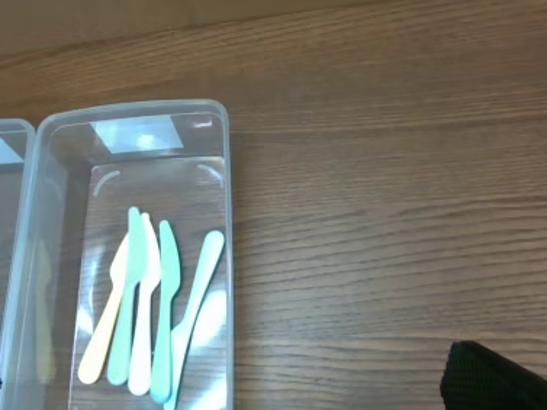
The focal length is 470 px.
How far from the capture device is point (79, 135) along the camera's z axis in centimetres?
45.3

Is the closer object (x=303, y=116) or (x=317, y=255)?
(x=317, y=255)

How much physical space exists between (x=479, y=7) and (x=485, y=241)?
27.3 cm

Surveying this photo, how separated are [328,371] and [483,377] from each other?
369 millimetres

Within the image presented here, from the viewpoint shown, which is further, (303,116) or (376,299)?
(303,116)

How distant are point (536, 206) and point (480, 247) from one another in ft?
0.218

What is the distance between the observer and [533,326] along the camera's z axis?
0.440 meters

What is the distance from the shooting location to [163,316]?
1.482 ft

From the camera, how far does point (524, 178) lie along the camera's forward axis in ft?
1.589

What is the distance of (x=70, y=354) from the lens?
1.478 feet

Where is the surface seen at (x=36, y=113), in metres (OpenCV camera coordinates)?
(-0.293, -0.113, 0.548)

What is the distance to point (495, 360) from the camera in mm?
86

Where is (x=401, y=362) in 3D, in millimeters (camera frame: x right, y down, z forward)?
(110, 139, 435)

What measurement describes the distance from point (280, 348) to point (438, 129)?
0.898ft

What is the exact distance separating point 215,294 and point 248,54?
0.285 meters

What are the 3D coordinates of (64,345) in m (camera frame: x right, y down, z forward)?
(-0.209, 0.142, 0.453)

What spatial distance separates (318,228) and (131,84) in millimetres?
284

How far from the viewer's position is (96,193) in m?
0.507

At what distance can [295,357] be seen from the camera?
441mm

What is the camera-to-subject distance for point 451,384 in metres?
0.099

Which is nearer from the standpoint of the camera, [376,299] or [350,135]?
[376,299]

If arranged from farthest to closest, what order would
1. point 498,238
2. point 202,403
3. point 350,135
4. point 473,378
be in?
point 350,135
point 498,238
point 202,403
point 473,378

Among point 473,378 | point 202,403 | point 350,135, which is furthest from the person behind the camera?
point 350,135
